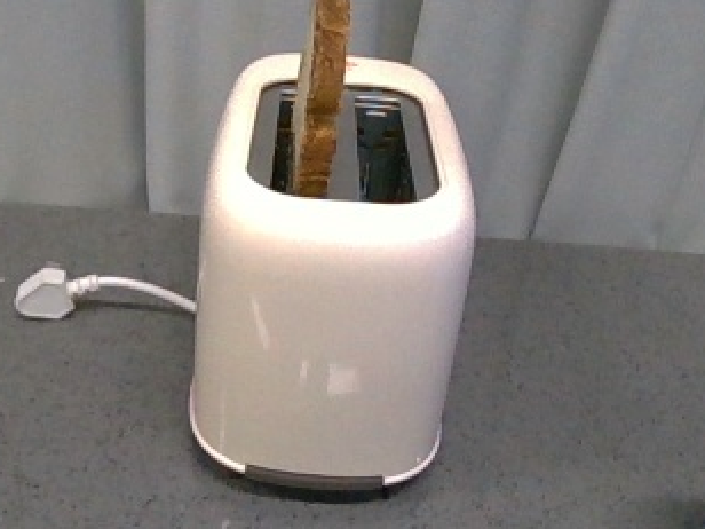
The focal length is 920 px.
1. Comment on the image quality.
The image is fairly well lit but slightly soft and grainy.
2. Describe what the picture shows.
A white toaster with a slice of bread sticking out of one slot stands on a speckled grey surface in front of a pale curtain, with its white plug lying to the left.
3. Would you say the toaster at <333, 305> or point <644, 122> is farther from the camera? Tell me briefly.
Point <644, 122> is the farther one.
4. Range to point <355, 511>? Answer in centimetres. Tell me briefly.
It's 47.0 centimetres away.
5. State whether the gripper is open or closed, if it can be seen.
No gripper is clearly visible.
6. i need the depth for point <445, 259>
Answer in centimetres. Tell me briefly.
I'd say 41.1 centimetres.
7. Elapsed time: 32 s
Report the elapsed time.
32 s
